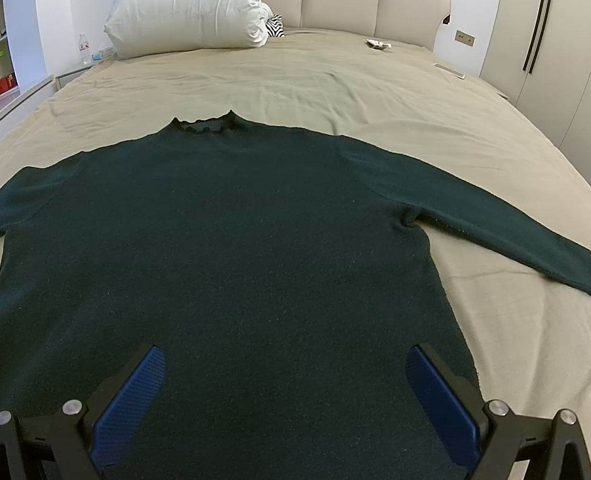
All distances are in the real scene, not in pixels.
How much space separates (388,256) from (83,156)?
0.435 m

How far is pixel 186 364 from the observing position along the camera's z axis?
0.181 meters

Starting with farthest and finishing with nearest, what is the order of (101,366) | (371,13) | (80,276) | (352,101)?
(371,13)
(352,101)
(80,276)
(101,366)

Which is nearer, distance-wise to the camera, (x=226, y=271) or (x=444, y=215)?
(x=226, y=271)

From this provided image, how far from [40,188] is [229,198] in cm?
29.0

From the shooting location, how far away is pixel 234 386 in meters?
0.175

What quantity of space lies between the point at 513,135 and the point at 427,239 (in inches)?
25.14

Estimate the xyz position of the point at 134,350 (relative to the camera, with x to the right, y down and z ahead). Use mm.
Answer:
(-116, 78, 181)

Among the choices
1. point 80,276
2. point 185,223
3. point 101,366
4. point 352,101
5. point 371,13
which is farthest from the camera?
point 371,13

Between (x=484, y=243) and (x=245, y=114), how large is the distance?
413 mm

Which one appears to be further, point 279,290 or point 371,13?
point 371,13

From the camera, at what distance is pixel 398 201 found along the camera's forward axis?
32.5 cm

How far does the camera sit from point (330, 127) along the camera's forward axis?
17.99 inches

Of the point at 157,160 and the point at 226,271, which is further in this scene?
the point at 157,160

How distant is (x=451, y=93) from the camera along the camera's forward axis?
2.501 ft

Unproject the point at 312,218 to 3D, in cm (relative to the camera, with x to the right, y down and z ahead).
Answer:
(1.7, -2.1, 29.2)

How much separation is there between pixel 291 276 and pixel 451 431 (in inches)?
7.27

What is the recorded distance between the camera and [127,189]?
30.2 cm

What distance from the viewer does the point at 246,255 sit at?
0.830 ft

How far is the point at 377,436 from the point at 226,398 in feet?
0.340

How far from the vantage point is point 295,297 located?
0.228 m

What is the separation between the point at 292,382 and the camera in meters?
0.181

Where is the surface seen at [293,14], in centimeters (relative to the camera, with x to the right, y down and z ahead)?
(0.7, -131.8, 134.9)
